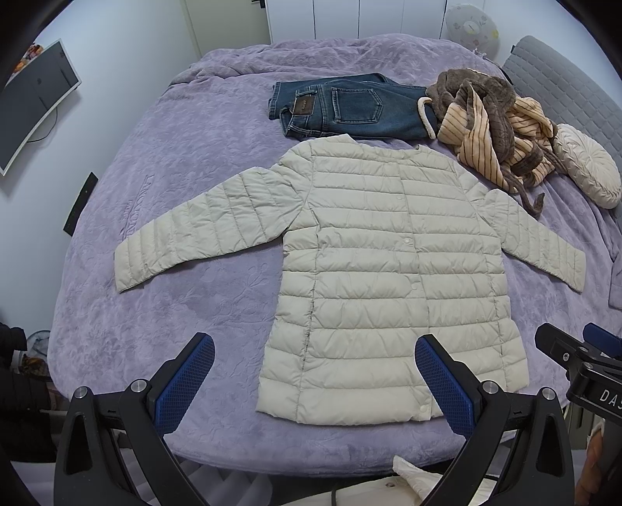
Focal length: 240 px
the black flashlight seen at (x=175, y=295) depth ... no black flashlight in this image
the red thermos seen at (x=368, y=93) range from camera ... not in the image
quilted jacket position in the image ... (x=389, y=269)
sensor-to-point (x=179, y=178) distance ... 48.3 centimetres
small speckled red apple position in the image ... not in frame
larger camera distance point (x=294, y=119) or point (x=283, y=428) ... point (x=294, y=119)
